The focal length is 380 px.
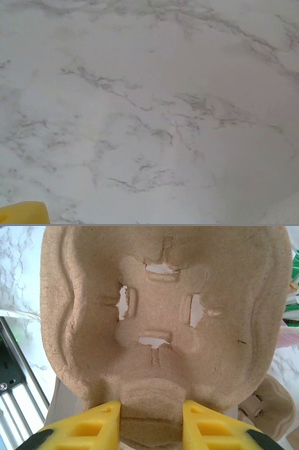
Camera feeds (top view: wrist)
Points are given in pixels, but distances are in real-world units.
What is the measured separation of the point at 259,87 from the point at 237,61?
4.4 cm

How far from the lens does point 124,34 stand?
48.0 centimetres

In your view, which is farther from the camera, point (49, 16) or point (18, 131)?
point (49, 16)

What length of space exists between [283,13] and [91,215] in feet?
1.18

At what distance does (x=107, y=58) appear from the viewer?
1.530 feet

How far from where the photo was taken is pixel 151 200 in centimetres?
40.2

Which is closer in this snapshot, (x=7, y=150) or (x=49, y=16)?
(x=7, y=150)

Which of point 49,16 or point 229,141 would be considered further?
point 49,16

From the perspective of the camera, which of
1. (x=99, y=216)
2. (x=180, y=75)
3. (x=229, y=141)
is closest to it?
(x=99, y=216)

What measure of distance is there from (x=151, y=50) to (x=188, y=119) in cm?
10.2

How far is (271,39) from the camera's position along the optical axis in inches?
18.90

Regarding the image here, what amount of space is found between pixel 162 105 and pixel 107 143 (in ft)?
0.26

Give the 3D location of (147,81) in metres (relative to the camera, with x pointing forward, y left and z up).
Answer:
(0.455, 0.002, 0.037)

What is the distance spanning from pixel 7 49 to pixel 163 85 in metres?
0.20

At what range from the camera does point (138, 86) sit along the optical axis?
45.2 cm

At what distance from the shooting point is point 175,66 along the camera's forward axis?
463 mm

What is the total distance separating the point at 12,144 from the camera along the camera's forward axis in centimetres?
42.3

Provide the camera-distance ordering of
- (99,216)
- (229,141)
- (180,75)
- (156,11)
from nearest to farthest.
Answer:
1. (99,216)
2. (229,141)
3. (180,75)
4. (156,11)

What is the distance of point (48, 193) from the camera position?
40.4 cm

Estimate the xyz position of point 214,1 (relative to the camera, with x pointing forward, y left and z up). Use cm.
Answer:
(50.1, -8.9, 15.0)

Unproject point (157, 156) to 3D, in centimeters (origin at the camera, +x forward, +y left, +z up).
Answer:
(42.0, -0.9, -4.9)

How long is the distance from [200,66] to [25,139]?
0.22 meters

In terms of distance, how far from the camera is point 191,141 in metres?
0.43
